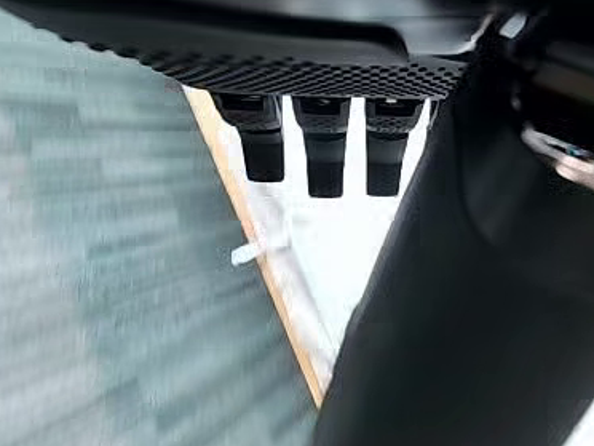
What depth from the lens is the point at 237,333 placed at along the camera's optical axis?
0.85m

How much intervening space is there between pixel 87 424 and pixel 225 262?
0.33 metres

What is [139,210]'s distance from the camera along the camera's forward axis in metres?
0.82

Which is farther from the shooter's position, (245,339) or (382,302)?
(245,339)

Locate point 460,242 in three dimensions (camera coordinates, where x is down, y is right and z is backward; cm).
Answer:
(0.2, 2.1, -5.9)

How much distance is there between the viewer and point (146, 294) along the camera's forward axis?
0.76 m

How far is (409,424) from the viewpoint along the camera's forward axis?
2.73 inches

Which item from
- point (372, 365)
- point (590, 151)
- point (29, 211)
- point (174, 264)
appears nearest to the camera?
point (590, 151)

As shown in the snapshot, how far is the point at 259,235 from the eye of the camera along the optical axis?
61.9cm

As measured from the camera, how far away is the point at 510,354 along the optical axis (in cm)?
6.0

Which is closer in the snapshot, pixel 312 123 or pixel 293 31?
pixel 293 31

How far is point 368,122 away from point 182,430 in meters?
0.67

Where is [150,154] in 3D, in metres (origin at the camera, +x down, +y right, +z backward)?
(-0.122, -0.250, -0.881)

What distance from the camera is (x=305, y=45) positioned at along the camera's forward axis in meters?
0.07

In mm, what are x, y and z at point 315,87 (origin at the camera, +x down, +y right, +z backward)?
(-25, 3, -89)

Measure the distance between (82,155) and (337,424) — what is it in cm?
79.7

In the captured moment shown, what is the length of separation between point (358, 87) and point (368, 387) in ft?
0.17

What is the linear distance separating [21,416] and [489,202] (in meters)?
0.66

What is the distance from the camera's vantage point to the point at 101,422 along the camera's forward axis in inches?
25.54

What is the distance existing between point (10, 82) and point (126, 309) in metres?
0.38

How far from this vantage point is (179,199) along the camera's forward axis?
34.77 inches

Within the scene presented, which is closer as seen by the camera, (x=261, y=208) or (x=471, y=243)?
(x=471, y=243)

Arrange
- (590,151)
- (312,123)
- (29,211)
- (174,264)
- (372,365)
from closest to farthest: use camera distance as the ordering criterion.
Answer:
1. (590,151)
2. (372,365)
3. (312,123)
4. (29,211)
5. (174,264)
